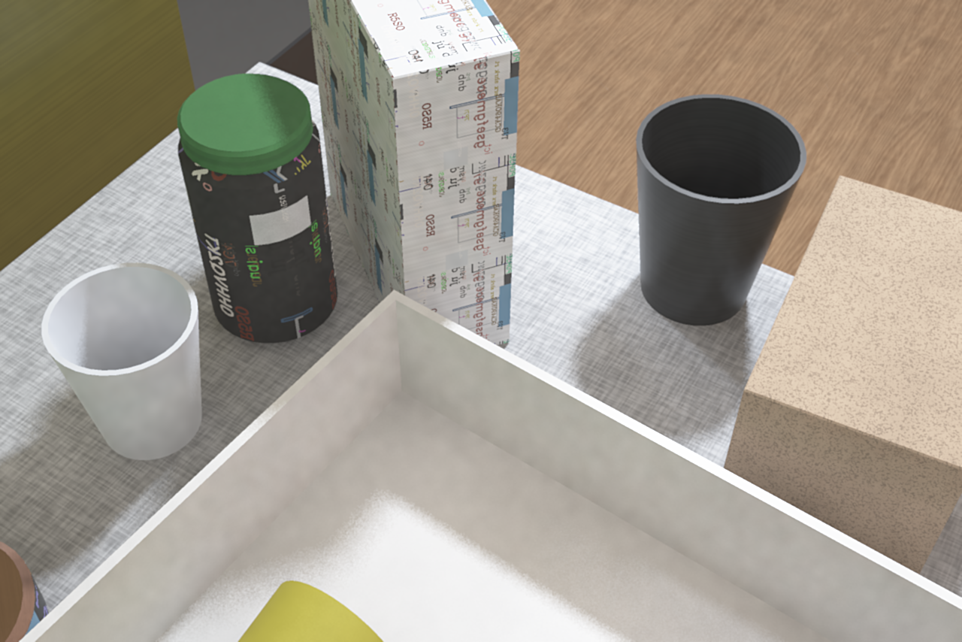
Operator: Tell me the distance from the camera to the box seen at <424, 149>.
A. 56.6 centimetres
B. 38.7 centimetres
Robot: A
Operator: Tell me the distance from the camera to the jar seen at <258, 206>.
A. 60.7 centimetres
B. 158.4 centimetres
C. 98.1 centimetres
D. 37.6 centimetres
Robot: A
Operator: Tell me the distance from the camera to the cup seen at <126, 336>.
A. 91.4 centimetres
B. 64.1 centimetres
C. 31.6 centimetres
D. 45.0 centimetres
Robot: B
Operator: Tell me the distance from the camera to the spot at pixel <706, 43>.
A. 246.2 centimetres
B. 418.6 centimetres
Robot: A
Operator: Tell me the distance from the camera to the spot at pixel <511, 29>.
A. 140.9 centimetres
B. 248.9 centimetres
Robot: B
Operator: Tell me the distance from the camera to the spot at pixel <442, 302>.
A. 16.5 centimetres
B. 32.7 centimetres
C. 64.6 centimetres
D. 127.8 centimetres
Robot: C
